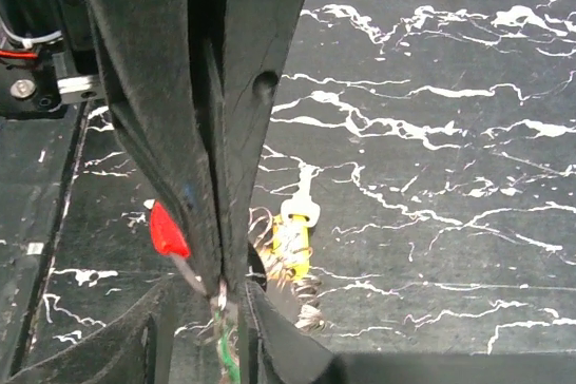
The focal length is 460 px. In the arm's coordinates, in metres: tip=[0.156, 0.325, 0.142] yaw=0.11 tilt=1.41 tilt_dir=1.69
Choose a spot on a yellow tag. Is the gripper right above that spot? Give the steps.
Yellow tag: pixel (290, 232)
Where the gripper would land: (222, 382)
Offset right in the picture ~ 0.045 m
Offset up in the picture ~ 0.095 m
Picture right, in the arm's axes = (cos(yaw), sin(yaw)) = (cos(0.11), sin(0.11)) = (0.994, 0.110)
Picture up, in the arm's axes = (-sin(yaw), cos(yaw)) = (-0.110, 0.994)
Move = offset right * picture right + offset up * picture up = 0.045 * (0.994, 0.110) + 0.095 * (-0.110, 0.994) = (0.034, 0.099) m
Target = tip + move = (0.156, 0.325) + (0.034, 0.099) = (0.190, 0.424) m
Length of the move = sqrt(0.034**2 + 0.099**2) = 0.105 m
Lined up (within 0.02 m)? 0.105 >= 0.02, so no
